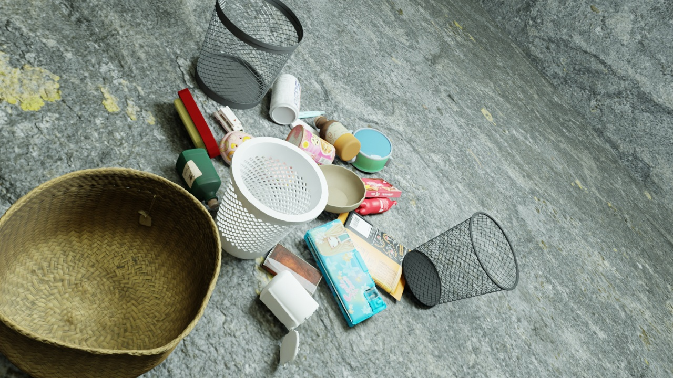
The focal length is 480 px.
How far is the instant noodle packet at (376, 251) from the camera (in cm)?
116.5
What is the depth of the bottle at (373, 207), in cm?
126.7
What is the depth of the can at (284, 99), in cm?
130.6
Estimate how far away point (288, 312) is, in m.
0.876
